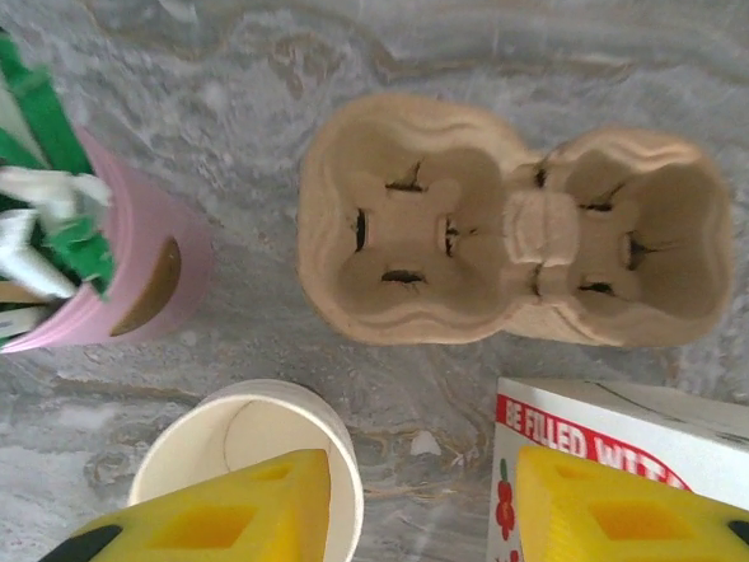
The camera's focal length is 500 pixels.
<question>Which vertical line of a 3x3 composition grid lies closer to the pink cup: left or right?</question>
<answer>Left</answer>
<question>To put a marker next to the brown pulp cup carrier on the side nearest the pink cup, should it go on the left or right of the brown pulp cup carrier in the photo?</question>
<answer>Left</answer>
